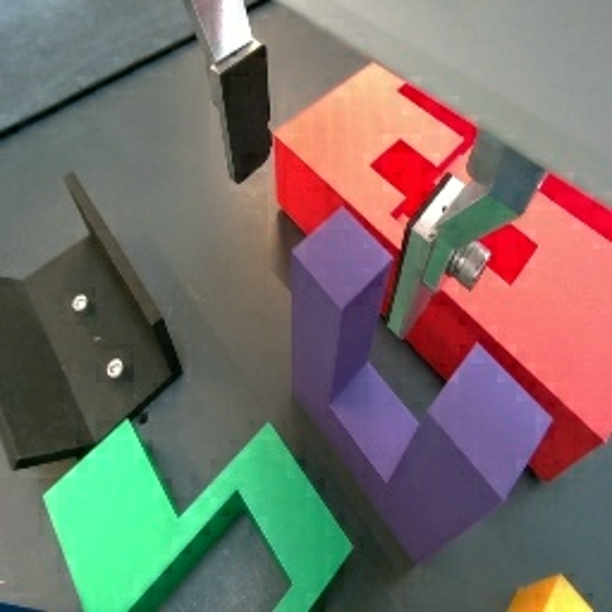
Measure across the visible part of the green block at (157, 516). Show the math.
Physical span ≈ 13.1 cm
Edges: (51, 516), (331, 516)
Apparent span = 331 − 51 = 280 px
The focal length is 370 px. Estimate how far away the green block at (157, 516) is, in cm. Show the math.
Distance from the camera = focal length × physical span / apparent span = 370 × 13.1 / 280 = 17.3 cm
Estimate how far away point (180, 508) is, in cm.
20.4
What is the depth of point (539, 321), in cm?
19.4
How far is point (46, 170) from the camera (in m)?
0.323
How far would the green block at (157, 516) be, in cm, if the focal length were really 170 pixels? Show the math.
Distance from the camera = focal length × physical span / apparent span = 170 × 13.1 / 280 = 8.0 cm
